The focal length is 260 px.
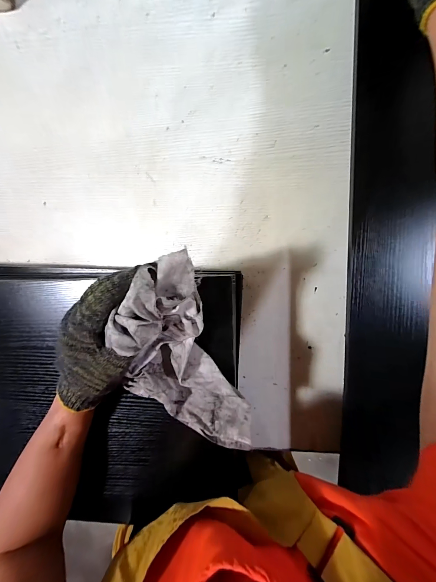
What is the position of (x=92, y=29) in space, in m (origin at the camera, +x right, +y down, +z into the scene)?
(-0.201, -0.419, 0.418)

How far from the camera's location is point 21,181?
0.45 metres

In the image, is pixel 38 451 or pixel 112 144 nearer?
pixel 38 451

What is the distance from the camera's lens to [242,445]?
0.977ft

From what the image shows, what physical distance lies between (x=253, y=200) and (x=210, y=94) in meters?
0.18

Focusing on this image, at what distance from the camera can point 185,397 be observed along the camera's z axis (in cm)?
29.9

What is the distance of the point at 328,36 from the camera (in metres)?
0.38

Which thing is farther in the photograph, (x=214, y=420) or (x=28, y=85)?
(x=28, y=85)

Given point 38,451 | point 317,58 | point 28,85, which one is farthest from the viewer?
point 28,85

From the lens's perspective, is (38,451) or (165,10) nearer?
(38,451)

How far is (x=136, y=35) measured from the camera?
41.1 cm

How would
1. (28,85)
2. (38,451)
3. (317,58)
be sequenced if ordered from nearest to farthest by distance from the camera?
1. (38,451)
2. (317,58)
3. (28,85)

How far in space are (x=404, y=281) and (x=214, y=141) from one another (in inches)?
13.52

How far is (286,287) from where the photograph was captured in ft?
1.41

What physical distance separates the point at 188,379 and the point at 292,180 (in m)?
0.33

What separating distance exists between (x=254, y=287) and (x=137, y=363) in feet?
0.79

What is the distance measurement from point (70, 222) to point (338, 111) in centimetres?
47.0

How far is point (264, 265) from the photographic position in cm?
43.1

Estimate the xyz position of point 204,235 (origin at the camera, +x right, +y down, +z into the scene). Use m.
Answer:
(-0.023, -0.092, 0.434)

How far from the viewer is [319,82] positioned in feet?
1.27

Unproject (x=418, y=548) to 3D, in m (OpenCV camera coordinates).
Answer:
(0.108, 0.139, 0.141)

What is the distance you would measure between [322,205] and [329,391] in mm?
312

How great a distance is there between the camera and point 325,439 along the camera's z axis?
0.47 m
